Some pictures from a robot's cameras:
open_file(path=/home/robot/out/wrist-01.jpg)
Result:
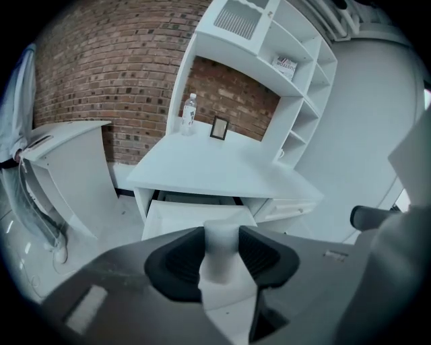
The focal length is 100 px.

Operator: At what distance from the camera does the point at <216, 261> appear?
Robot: Looks like 0.093 m.
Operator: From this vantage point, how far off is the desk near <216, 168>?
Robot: It's 0.321 m away.
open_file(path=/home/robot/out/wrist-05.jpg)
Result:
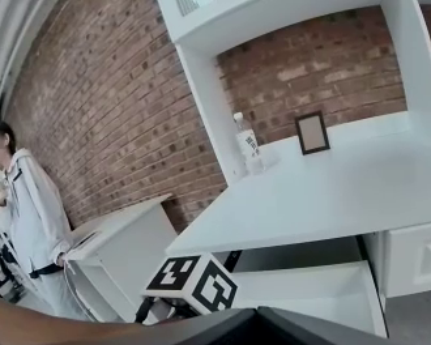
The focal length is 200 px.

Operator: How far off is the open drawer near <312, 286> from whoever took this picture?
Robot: 0.316 m from the camera.
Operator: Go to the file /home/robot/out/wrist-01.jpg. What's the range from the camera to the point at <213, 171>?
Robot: 0.305 m from the camera.
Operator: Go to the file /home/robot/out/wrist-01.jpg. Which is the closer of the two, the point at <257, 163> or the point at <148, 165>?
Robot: The point at <148, 165>, by the look of it.
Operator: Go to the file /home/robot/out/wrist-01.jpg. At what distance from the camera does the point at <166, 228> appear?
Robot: About 0.288 m.
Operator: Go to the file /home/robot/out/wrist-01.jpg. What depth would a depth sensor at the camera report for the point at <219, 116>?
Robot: I'd say 0.648 m.
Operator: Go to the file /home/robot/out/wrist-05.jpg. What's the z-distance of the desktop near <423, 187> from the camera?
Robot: 0.215 m from the camera.
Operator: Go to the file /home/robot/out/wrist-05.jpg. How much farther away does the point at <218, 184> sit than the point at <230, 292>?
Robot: The point at <218, 184> is farther by 0.877 m.
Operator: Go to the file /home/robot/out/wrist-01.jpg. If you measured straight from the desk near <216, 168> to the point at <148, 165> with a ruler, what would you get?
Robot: Around 0.194 m.
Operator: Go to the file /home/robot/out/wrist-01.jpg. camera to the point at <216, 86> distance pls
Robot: About 0.582 m from the camera.
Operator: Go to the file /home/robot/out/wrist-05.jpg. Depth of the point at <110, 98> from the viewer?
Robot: Somewhere near 1.201 m.
